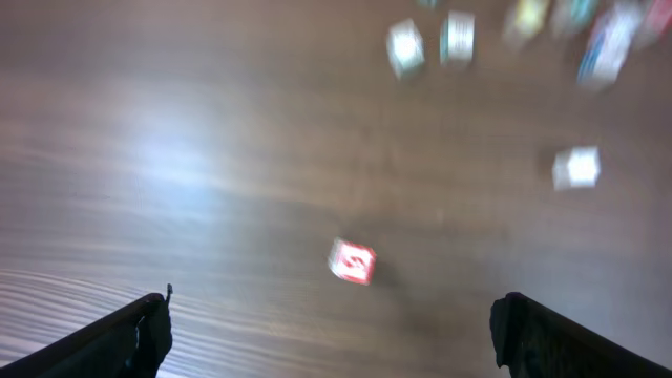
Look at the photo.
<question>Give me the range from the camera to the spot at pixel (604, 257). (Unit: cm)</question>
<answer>The depth is 40.4 centimetres.</answer>
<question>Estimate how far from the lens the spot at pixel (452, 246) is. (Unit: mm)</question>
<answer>Roughly 397 millimetres from the viewpoint.</answer>
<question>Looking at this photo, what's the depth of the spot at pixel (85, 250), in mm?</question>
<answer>It's 373 millimetres away.</answer>
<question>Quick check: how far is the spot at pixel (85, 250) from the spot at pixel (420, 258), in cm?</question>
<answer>~37.5 centimetres</answer>
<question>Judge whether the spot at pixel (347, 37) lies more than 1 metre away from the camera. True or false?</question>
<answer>false</answer>
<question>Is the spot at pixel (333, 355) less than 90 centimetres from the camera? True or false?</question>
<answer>true</answer>
